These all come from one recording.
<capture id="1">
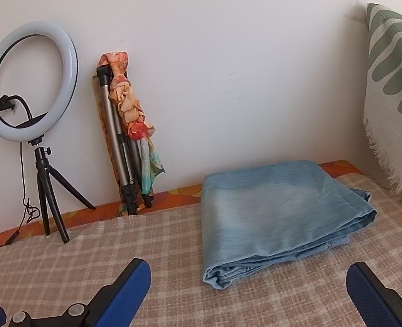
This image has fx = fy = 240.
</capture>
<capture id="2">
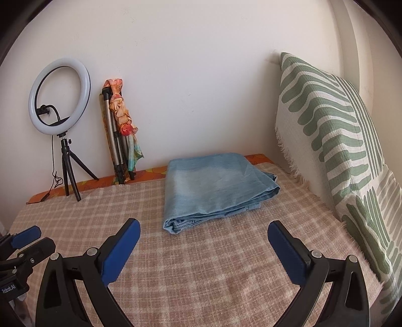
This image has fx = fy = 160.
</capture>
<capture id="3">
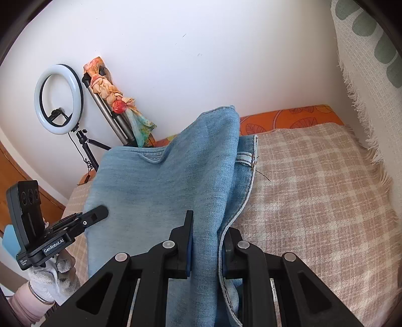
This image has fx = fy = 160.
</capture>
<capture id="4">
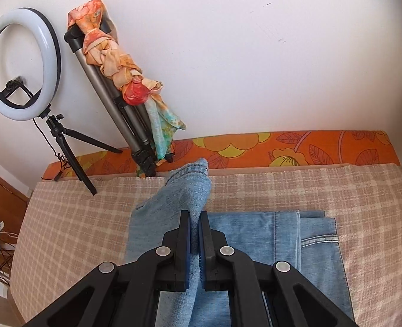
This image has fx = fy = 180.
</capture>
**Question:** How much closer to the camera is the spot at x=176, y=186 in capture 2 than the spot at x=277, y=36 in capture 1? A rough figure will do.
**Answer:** 7 cm

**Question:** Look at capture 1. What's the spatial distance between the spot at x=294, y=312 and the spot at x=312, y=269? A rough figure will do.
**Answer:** 7 cm

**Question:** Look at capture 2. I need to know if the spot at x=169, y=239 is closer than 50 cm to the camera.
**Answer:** yes

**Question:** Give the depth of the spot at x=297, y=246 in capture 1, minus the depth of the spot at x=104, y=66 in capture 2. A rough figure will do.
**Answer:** -4 cm

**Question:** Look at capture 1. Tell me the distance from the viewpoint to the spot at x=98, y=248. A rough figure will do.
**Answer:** 39 cm

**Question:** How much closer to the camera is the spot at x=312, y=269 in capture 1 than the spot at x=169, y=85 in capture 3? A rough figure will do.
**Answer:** 5 cm

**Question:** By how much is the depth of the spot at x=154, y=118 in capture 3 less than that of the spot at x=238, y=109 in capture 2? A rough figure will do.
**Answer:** 9 cm

